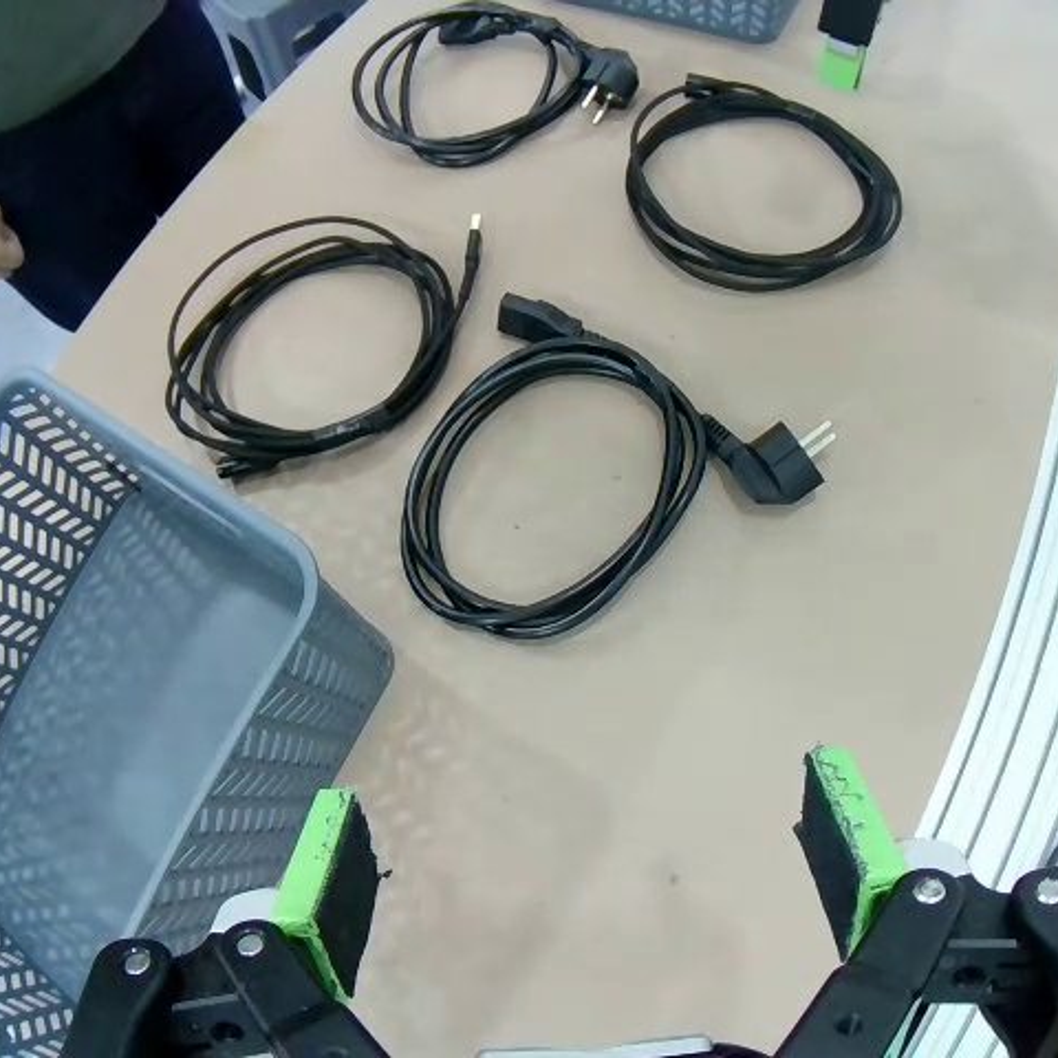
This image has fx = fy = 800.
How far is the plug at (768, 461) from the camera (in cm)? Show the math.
Actual size ≈ 3.6 cm
Opposite edges: (767, 503), (770, 429)
Size in pixels = √((770 - 767)² + (503 - 429)²) = 74 px
Distance = focal length · actual size / size in pixels = 800 · 3.6 / 74 = 38.9 cm
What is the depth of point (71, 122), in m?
0.54
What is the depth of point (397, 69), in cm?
51.1
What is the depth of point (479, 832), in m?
0.35
